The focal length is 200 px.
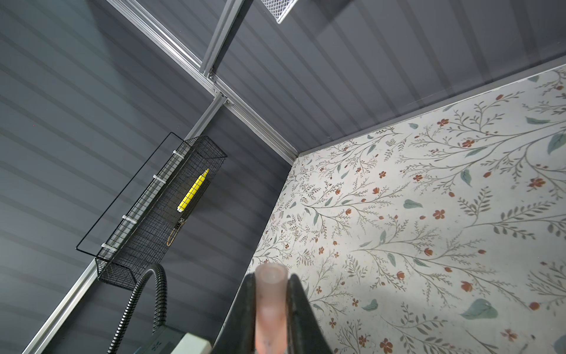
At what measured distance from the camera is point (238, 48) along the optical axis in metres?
0.589

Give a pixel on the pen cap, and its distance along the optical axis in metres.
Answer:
(271, 303), 0.087 metres

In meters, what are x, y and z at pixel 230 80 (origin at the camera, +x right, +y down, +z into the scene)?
(-0.152, -0.310, 0.711)

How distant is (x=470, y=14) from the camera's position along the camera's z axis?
332 mm

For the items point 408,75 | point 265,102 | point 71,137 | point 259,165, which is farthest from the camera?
point 259,165

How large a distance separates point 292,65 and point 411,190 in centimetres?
41.5

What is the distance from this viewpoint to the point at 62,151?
0.501m

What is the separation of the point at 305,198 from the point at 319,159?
0.479 feet

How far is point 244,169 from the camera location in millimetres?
766

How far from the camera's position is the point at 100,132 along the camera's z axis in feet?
1.792

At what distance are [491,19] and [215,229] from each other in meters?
0.777

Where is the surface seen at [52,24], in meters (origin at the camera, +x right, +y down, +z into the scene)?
(-0.584, -0.369, 0.524)

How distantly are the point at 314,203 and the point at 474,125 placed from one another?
0.363 meters

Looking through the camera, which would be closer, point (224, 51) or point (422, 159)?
point (422, 159)

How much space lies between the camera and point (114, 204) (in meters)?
0.540

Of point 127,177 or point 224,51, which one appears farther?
point 224,51

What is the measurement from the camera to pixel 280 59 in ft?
1.816

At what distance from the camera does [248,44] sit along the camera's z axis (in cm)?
56.2
